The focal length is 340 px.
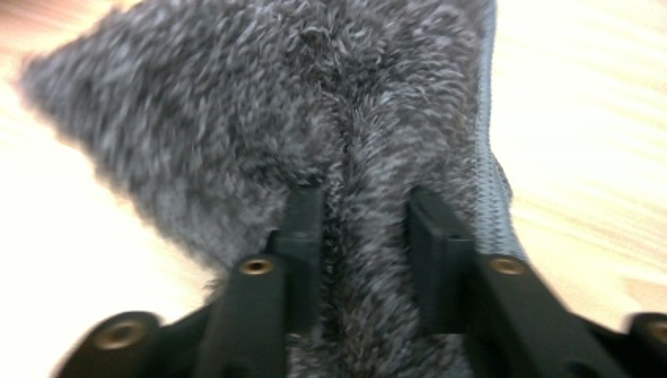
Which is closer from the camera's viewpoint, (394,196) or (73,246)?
(394,196)

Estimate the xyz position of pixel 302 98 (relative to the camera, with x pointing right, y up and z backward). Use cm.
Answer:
(-1.1, 3.2, -12.2)

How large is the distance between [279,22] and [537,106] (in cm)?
11.9

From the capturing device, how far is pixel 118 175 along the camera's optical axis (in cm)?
11.7

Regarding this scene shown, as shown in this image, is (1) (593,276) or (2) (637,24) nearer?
(1) (593,276)

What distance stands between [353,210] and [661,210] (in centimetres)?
14.4

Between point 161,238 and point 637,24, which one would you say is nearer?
point 161,238

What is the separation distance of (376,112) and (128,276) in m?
0.109

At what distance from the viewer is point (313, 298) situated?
0.074m

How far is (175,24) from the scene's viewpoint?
119 mm

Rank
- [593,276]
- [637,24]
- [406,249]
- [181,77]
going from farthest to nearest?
[637,24], [593,276], [181,77], [406,249]

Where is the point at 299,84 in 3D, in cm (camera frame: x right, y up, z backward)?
(-1.2, 3.8, -12.4)

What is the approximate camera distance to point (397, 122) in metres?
0.107

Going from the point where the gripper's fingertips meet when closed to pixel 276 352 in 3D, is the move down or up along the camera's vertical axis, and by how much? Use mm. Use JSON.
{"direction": "down", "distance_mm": 17}

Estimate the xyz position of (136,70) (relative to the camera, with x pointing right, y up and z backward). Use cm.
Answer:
(-6.6, 4.0, -11.4)

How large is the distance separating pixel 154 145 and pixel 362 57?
8.0cm

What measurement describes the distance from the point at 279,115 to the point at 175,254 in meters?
0.061

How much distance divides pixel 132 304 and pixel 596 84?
0.221m

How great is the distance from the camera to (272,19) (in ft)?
0.414

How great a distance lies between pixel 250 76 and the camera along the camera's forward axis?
0.122m

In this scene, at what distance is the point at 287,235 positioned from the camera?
77mm

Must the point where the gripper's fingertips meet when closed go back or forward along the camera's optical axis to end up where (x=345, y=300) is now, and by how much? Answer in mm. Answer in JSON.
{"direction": "back", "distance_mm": 18}

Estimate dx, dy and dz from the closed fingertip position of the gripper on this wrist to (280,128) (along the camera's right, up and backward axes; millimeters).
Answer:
(-27, 27, -5)

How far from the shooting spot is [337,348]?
9.6 cm

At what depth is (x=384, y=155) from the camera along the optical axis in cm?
10.2

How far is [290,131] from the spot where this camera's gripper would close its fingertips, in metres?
0.035

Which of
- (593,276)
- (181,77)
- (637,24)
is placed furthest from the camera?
(637,24)
